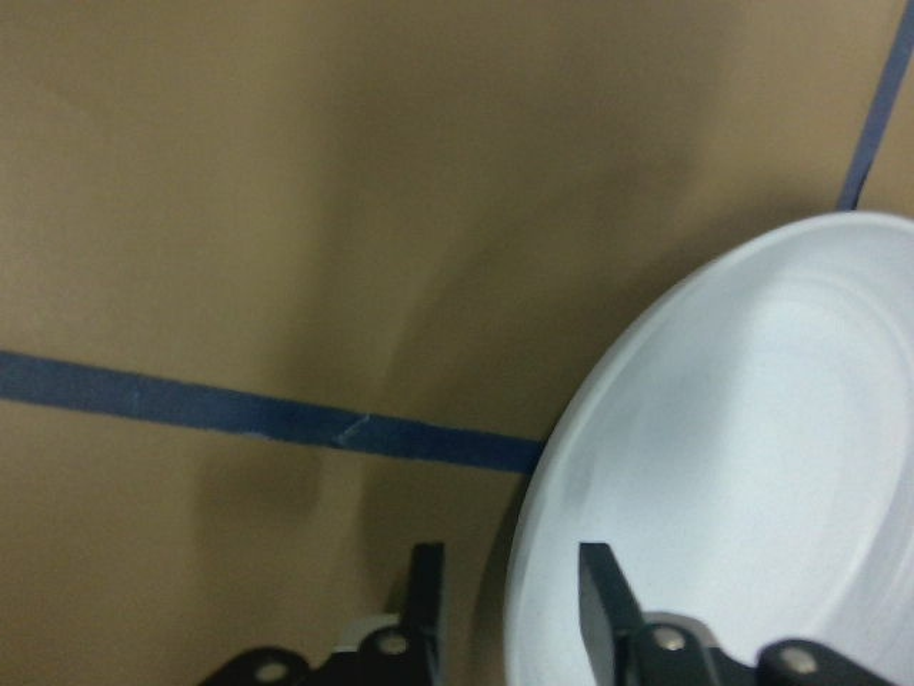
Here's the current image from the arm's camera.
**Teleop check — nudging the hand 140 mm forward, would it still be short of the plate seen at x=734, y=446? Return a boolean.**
False

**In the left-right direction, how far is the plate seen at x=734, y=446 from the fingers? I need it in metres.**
Right by 0.075 m.

